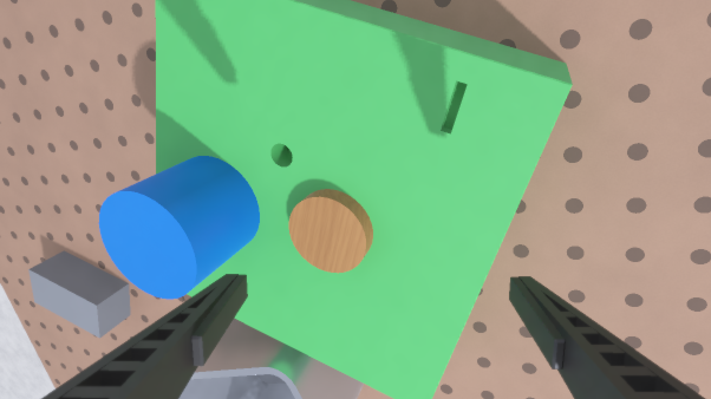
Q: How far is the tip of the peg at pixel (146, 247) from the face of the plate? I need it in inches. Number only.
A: 1.8
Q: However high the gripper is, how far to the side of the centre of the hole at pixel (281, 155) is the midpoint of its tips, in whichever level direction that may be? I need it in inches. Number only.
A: 2.9
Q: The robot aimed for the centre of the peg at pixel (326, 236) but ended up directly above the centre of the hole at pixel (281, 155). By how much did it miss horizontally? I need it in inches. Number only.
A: 1.7
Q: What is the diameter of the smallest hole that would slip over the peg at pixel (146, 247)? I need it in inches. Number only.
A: 2.1
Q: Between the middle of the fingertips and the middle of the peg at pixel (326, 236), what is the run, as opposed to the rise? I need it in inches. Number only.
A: 2.2
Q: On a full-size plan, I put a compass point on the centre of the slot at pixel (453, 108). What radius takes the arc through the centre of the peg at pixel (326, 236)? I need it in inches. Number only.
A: 3.3
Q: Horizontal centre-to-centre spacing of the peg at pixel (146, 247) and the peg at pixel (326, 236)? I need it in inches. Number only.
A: 2.7
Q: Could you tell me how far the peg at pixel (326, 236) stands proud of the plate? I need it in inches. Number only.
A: 0.4
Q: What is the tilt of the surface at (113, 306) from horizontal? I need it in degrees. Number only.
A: 90
